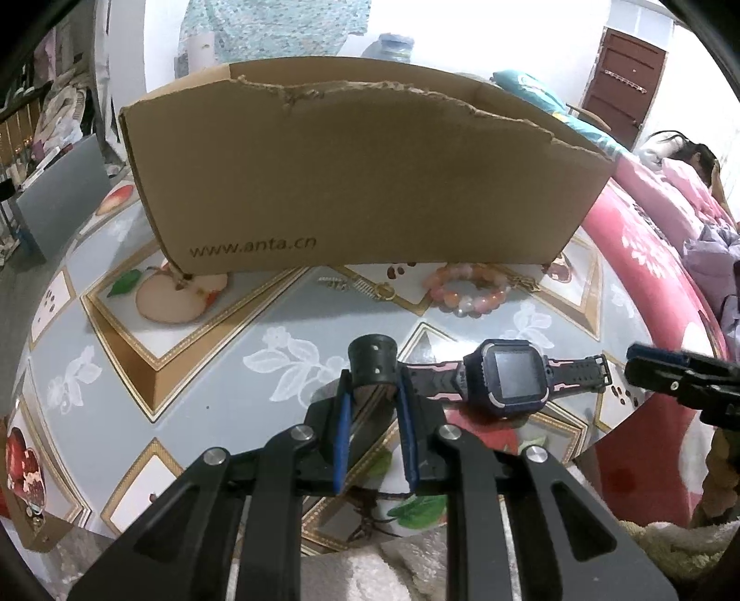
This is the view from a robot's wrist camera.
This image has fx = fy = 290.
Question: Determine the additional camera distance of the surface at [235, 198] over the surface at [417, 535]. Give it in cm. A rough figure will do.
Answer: 2 centimeters.

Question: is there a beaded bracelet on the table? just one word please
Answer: yes

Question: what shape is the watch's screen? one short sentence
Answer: the watch's screen is roughly rectangular.

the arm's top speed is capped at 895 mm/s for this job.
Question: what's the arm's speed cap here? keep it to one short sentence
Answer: the arm's speed is capped at 895 mm/s.

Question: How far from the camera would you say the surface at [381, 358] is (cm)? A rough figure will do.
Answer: 10 centimeters.

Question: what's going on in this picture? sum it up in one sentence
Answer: a black gripper is over a table with a patterned cover, where some small accessories lie in front of a big brown cardboard box.

